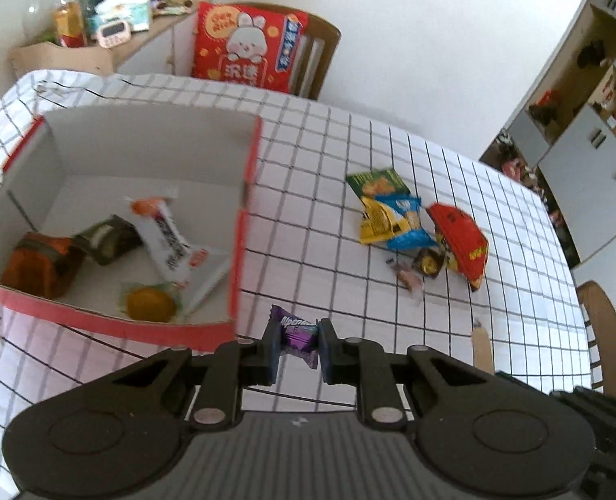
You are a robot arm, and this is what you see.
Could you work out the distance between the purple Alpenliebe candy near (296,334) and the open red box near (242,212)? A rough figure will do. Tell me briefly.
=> Around 11 centimetres.
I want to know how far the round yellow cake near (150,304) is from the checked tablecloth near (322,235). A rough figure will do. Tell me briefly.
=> Approximately 20 centimetres.
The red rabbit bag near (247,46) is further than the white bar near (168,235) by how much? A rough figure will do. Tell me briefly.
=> 52 centimetres, approximately.
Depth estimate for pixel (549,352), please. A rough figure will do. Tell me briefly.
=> About 34 centimetres.
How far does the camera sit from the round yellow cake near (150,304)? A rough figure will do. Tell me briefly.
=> It's 24 centimetres away.
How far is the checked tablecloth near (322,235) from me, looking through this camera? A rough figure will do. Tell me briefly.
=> Estimated at 35 centimetres.
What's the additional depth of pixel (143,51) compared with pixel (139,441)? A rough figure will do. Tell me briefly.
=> Estimated 47 centimetres.
